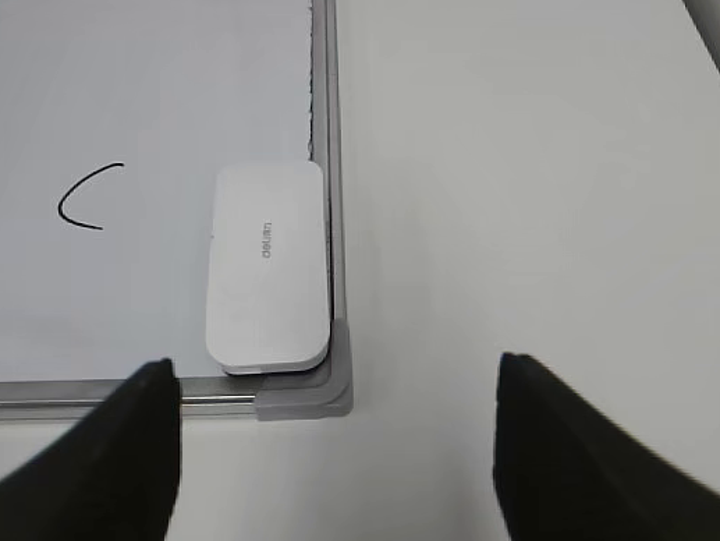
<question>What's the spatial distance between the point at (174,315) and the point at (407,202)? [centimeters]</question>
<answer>16.4</answer>
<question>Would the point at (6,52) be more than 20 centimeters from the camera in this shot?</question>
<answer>Yes</answer>
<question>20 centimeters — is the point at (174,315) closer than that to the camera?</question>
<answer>No</answer>
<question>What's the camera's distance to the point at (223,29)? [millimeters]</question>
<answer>534</answer>
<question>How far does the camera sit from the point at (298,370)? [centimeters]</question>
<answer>34.2</answer>
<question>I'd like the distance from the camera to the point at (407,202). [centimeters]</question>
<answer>44.6</answer>
